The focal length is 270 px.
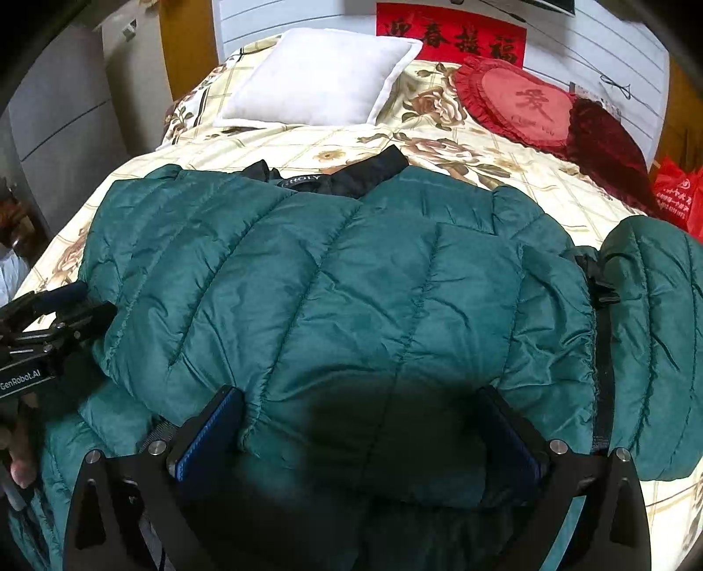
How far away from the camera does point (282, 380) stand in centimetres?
10.3

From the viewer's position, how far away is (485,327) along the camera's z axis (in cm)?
11.3

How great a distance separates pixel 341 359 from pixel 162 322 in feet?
0.305

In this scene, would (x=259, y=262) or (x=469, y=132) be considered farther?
(x=469, y=132)

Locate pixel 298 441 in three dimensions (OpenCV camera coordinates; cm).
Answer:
(-2.1, 5.0, 9.5)

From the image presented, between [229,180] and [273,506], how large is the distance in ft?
0.681

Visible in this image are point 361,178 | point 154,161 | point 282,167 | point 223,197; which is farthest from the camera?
point 154,161

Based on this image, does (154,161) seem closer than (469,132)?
Yes

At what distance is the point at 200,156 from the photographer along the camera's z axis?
1.269ft

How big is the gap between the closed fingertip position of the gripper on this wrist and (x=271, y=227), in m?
0.093

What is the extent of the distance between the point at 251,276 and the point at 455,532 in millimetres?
140

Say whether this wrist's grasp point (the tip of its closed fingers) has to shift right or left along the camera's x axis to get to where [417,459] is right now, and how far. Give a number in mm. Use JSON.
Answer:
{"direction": "right", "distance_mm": 24}

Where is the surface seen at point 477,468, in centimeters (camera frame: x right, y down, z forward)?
(5.0, 6.2, 8.5)

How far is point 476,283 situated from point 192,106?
0.914 metres

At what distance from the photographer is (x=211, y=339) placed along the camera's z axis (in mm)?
109

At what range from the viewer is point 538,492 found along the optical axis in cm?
4.8

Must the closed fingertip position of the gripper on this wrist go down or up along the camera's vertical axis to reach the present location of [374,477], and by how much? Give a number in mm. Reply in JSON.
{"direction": "down", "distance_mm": 26}

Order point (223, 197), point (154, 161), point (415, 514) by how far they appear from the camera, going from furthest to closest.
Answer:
point (154, 161) → point (223, 197) → point (415, 514)

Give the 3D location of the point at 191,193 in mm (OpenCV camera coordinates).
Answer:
(-125, -92, 170)

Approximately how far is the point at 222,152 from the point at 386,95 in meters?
0.376

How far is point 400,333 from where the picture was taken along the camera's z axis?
0.111 meters

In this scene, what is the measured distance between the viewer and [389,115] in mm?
530

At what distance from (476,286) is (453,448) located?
0.075 meters

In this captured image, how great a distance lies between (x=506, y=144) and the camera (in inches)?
19.90

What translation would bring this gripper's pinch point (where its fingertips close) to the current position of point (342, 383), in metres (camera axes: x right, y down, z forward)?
(-0.005, -0.008, -0.026)

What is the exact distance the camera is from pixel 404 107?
1.816 ft

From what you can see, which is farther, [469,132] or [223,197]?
[469,132]
